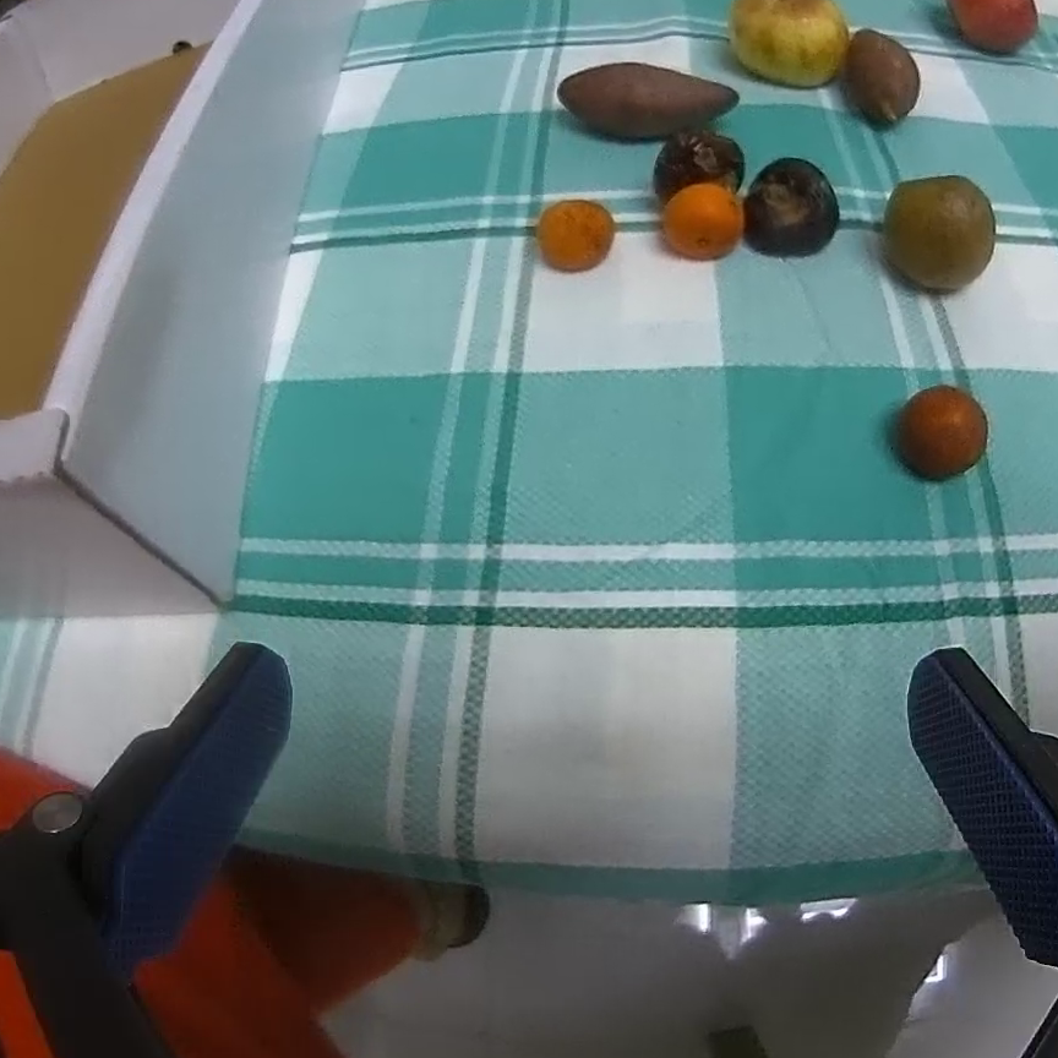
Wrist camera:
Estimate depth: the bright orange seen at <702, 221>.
Looks like 29.2 centimetres.
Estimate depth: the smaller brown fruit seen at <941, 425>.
Looks like 23.2 centimetres.
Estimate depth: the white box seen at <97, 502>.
Looks like 17.4 centimetres.
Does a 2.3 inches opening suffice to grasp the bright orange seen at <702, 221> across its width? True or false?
true
